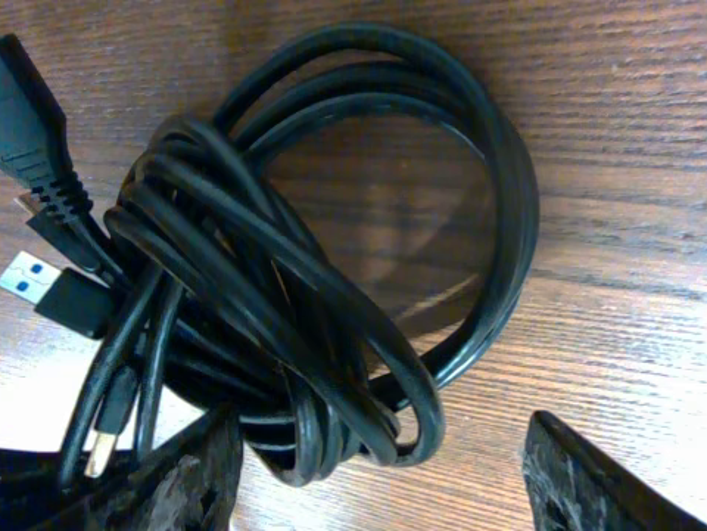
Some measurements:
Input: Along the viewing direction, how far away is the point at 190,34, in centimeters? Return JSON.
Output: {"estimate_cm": 13.8}
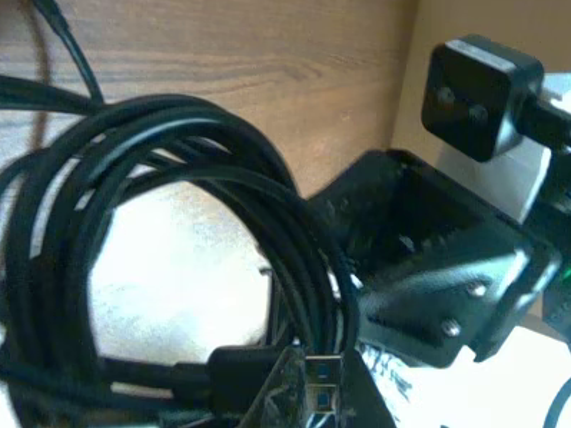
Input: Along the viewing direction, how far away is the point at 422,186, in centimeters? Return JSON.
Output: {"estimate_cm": 21.5}
